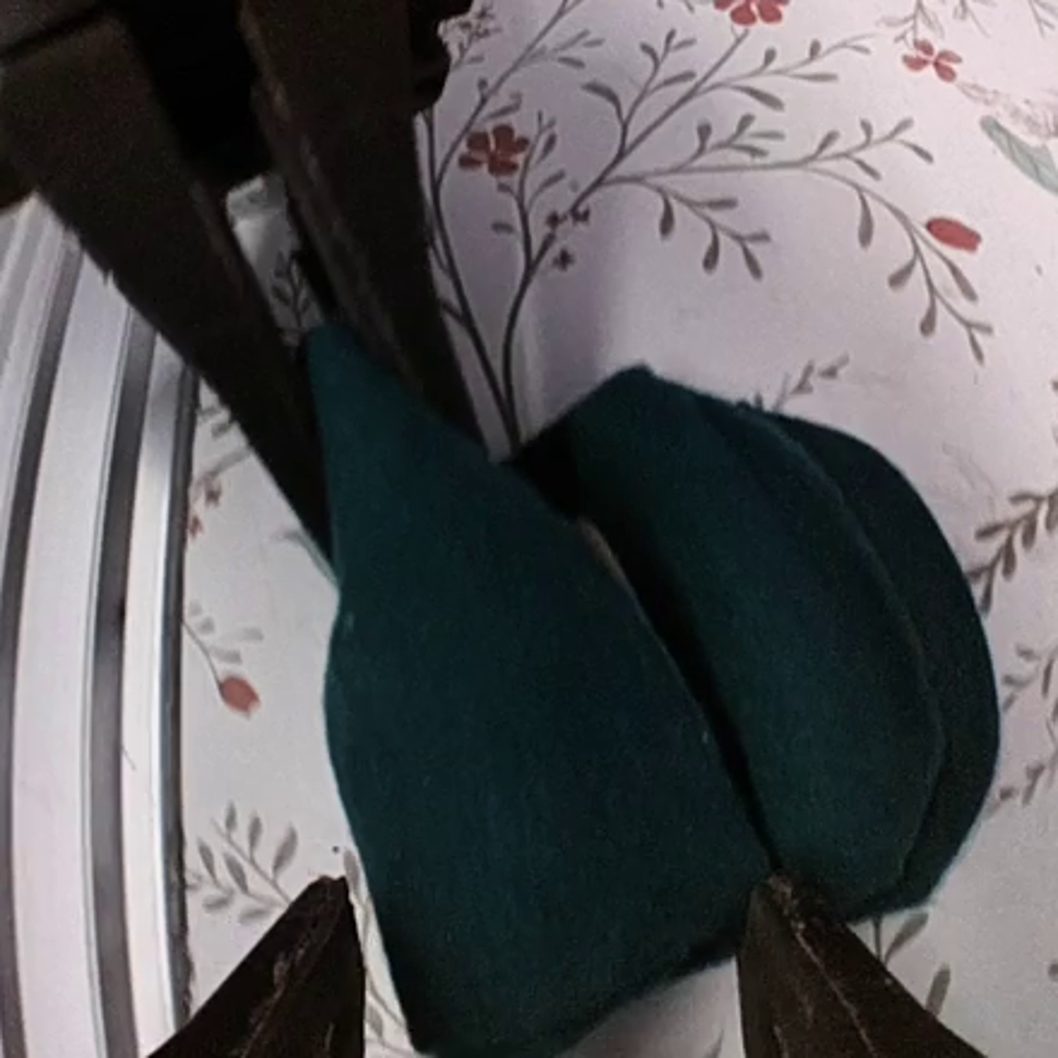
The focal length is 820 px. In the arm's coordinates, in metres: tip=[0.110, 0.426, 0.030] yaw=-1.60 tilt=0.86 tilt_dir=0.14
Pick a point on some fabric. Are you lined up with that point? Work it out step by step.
Fabric: at (556, 842)
Going straight down, the gripper lands at: (553, 913)
Error right in the picture ~ 0.004 m
Error up in the picture ~ 0.010 m
Picture right, in the arm's axes = (cos(yaw), sin(yaw)) = (cos(-1.60), sin(-1.60)) = (-0.029, -1.000)
Picture up, in the arm's axes = (-sin(yaw), cos(yaw)) = (1.000, -0.029)
Move = error right * picture right + error up * picture up = 0.004 * (-0.029, -1.000) + 0.010 * (1.000, -0.029) = (0.010, -0.004) m
New position = tip + move = (0.110, 0.426) + (0.010, -0.004) = (0.120, 0.422) m
Length of the move = sqrt(0.010**2 + (-0.004)**2) = 0.011 m
Lined up (within 0.02 m)? 0.011 < 0.02, so yes
